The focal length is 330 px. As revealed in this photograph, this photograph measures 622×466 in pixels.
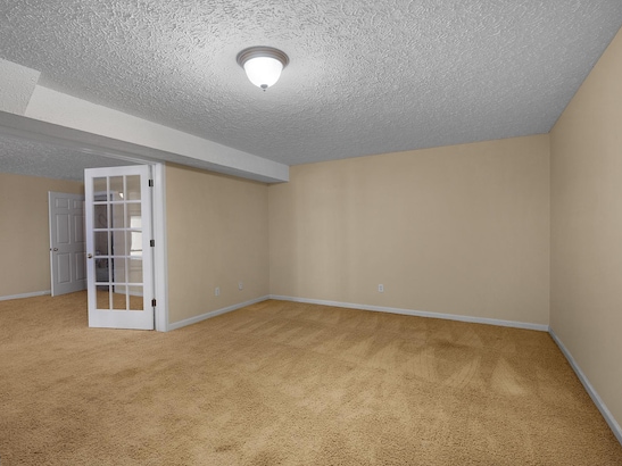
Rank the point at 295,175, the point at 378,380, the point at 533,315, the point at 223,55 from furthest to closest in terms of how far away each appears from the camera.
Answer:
the point at 295,175 → the point at 533,315 → the point at 378,380 → the point at 223,55

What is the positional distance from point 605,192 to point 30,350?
528 cm

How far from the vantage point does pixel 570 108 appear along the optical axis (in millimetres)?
3178

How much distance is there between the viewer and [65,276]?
21.4 feet

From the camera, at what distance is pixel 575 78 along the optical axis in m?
2.68

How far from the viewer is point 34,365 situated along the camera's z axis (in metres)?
3.00

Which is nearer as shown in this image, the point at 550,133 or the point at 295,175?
the point at 550,133

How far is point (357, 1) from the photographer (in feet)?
5.52

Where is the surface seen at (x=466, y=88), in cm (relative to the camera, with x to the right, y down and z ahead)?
(125, -117, 278)

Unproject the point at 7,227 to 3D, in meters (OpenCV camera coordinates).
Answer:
(-5.73, -0.10, 5.91)

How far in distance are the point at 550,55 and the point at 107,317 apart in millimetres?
5189

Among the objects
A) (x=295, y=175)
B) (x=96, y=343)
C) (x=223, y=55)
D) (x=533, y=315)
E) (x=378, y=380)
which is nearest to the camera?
(x=223, y=55)

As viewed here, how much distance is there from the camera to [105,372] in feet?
9.44

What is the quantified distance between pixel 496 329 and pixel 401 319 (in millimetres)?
1128

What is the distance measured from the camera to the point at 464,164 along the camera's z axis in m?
4.63

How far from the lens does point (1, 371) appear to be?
9.37 ft

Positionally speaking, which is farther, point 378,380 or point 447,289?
point 447,289

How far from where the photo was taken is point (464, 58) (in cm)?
230

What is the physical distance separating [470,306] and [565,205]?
5.94 feet

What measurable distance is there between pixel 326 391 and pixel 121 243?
10.8ft

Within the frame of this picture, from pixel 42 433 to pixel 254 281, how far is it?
151 inches

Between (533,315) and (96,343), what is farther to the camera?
(533,315)

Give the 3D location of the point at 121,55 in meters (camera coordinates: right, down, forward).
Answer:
(-1.22, -1.14, 2.06)
